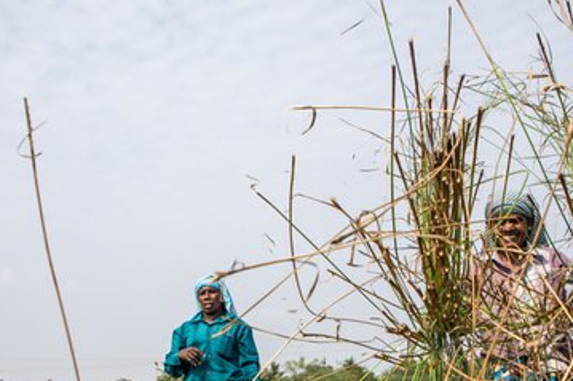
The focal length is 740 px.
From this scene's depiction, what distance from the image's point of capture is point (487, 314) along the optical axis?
1.93 meters

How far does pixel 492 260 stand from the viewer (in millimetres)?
1944

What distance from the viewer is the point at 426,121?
2.05 meters

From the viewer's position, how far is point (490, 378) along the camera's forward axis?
1.94 metres

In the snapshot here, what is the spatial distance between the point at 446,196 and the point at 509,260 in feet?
0.90

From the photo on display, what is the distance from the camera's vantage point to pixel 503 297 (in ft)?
6.39

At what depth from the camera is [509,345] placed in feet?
6.39

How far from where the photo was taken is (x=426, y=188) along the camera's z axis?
6.59 ft

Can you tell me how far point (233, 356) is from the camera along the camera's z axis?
210 inches

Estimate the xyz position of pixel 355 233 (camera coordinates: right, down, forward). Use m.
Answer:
(0.17, 0.11, 1.86)

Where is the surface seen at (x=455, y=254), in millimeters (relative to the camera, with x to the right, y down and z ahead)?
(454, 174, 1957)

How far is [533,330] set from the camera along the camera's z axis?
189 cm

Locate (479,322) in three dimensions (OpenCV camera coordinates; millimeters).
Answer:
(518, 356, 1930)
